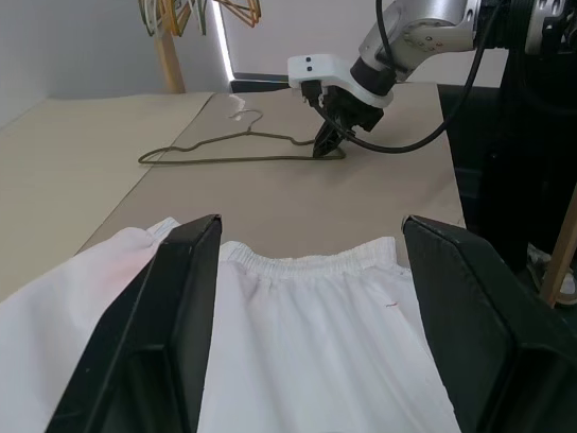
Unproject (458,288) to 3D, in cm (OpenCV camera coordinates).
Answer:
(3.0, 1.3, 7.6)

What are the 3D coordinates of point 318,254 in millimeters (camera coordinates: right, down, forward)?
(27, 34, 383)

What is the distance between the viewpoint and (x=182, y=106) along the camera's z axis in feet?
2.451

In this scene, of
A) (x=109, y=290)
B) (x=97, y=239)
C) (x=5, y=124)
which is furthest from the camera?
(x=5, y=124)

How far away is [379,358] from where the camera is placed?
274 millimetres

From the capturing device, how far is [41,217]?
497 millimetres

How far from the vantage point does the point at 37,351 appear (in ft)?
1.016

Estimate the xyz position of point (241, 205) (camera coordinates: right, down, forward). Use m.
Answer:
(-0.053, -0.013, 0.461)

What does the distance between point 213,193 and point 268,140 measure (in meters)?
0.139

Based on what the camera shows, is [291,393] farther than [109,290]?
No

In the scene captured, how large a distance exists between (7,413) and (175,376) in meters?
0.283

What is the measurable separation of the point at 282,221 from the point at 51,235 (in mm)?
265

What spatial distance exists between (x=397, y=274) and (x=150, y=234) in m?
0.223

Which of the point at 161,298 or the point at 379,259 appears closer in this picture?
the point at 161,298

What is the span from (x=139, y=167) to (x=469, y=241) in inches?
21.65

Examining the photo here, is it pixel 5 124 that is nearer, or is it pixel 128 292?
pixel 128 292

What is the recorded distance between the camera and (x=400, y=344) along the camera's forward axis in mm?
278

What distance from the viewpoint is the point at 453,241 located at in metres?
0.081

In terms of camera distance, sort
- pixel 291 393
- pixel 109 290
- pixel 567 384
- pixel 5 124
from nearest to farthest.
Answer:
pixel 567 384, pixel 291 393, pixel 109 290, pixel 5 124

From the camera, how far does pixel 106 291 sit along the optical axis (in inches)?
13.88

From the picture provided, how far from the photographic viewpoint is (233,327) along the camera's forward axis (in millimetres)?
310

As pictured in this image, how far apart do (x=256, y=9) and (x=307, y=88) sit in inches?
9.64

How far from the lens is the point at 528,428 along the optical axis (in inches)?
2.70
